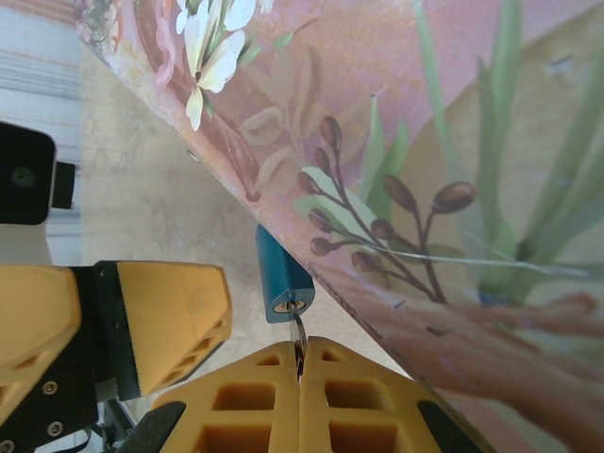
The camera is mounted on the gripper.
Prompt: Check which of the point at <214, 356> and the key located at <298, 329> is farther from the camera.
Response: the point at <214, 356>

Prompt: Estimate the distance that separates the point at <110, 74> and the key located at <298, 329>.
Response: 420 millimeters

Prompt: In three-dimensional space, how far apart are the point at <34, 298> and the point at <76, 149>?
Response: 585 millimeters

